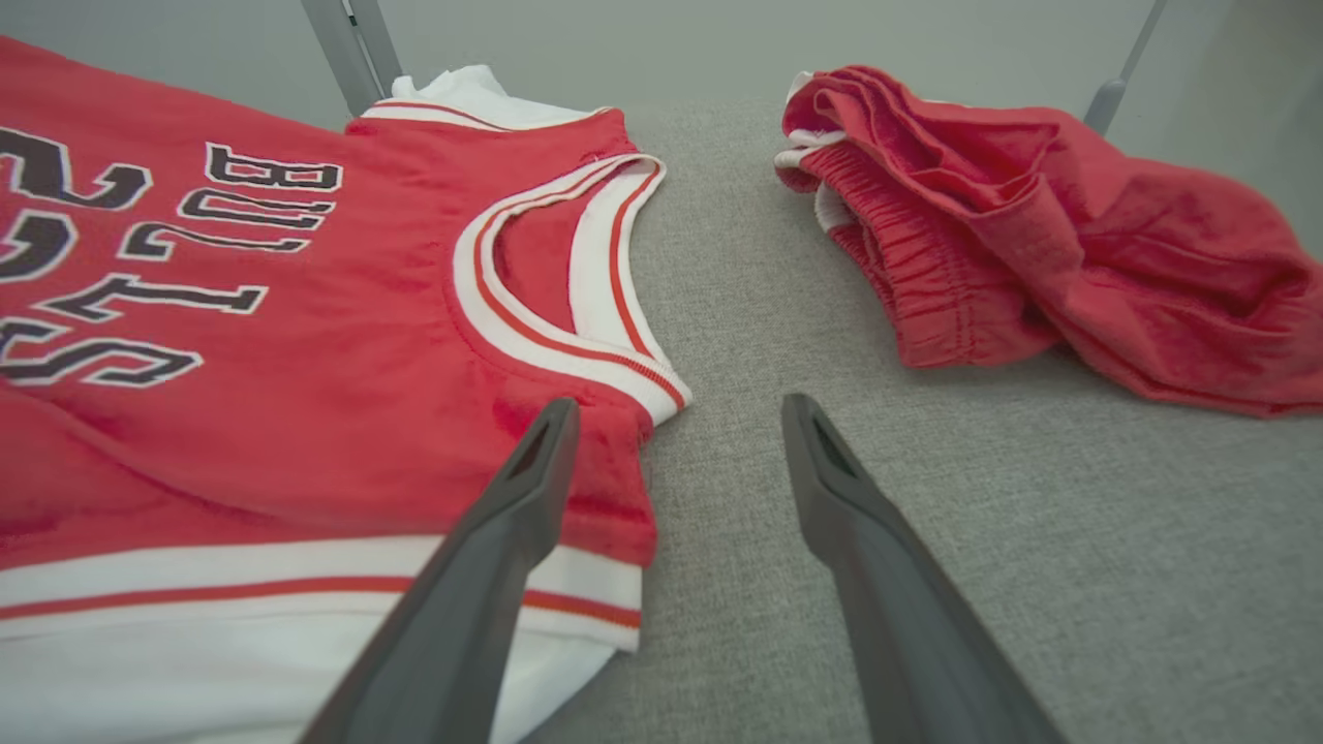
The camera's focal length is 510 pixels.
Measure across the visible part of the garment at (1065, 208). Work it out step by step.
Actual size ≈ 6.1 cm
Opposite edges: (1032, 355), (1084, 126)
Apparent size = √((1084 - 1032)² + (355 - 126)²) = 235 px
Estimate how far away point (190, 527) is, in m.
0.121
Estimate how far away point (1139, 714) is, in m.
0.101
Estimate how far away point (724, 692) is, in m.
0.106
